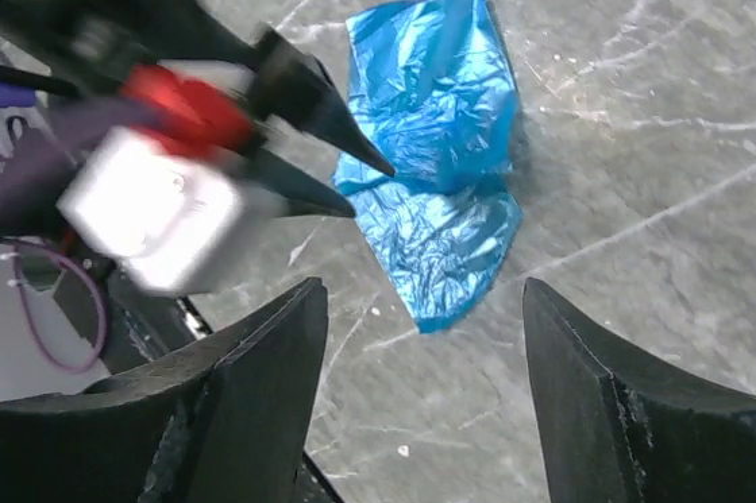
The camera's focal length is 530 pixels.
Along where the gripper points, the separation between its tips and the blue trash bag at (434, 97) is 23.1 cm.
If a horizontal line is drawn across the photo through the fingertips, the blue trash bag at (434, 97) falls above it.
